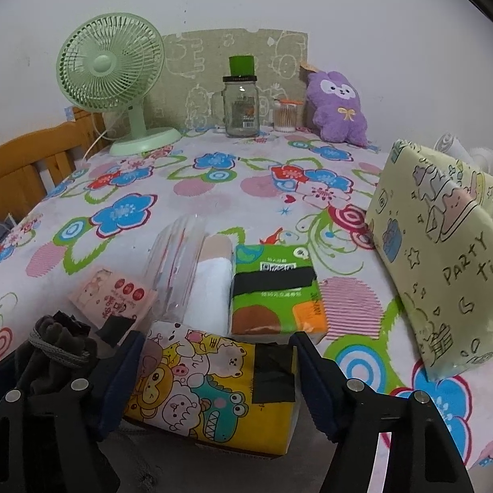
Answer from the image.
Planning a pinch grasp on the green packet: how wide is it (millimeters)? A rough figure will do. Number only.
51
Distance from camera: which is greater, the green packet or the purple plush?
purple plush
